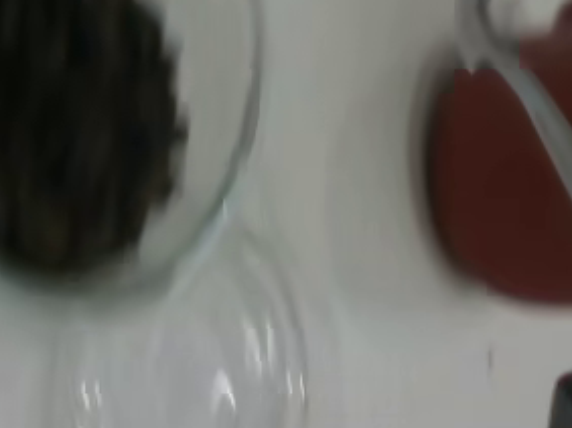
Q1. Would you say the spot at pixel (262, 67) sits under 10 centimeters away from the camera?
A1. no

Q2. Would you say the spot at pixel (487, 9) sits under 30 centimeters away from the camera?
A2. no

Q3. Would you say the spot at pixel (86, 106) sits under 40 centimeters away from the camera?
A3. yes

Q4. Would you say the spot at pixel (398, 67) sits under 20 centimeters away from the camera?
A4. no

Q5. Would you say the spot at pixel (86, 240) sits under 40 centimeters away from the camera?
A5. yes

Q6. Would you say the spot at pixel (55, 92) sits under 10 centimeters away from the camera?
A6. no

